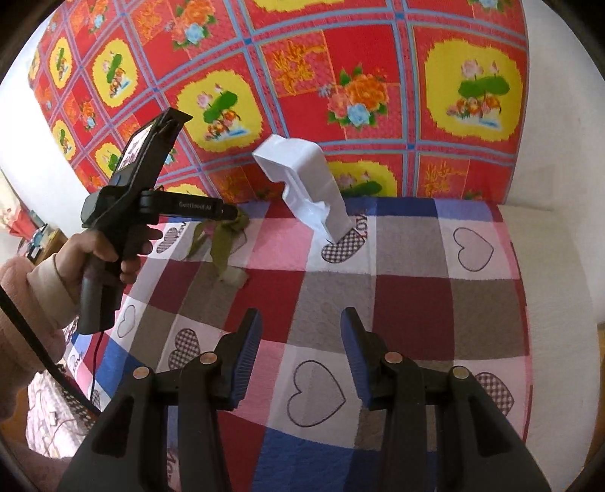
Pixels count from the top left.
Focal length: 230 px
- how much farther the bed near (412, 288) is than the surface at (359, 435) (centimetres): 6.3
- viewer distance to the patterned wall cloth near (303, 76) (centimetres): 18.3
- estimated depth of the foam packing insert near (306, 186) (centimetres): 18.3
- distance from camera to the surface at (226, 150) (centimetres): 28.1
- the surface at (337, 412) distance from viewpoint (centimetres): 14.8
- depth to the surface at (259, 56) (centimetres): 16.9
